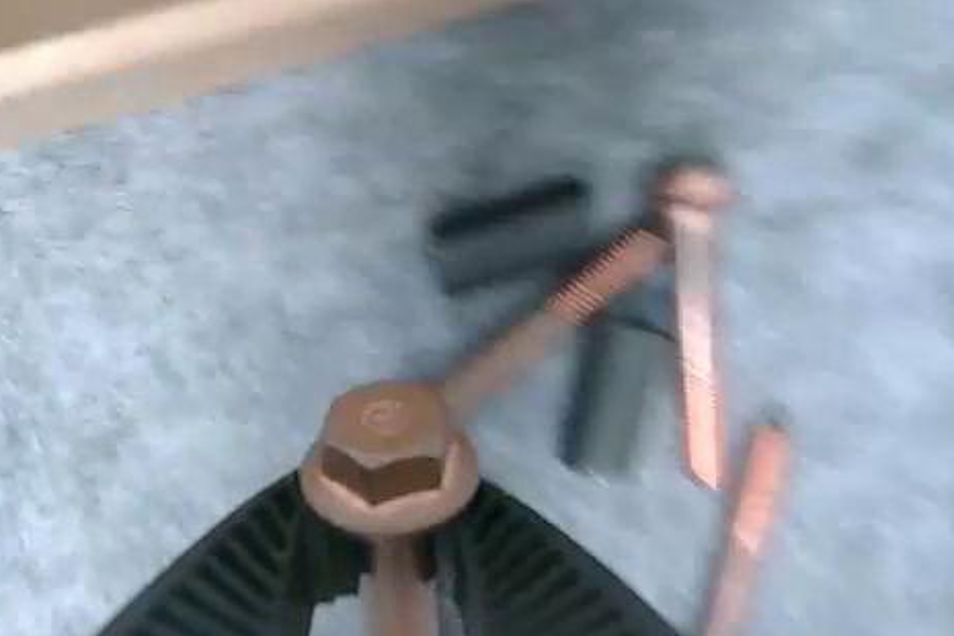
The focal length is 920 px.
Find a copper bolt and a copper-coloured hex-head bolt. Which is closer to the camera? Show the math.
Copper bolt: pixel (753, 505), depth ~ 21.8 cm
Copper-coloured hex-head bolt: pixel (694, 191), depth ~ 19.4 cm
Depths: 19.4 < 21.8
Answer: copper-coloured hex-head bolt
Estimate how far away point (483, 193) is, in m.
0.205
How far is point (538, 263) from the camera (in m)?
0.195
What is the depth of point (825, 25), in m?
0.205
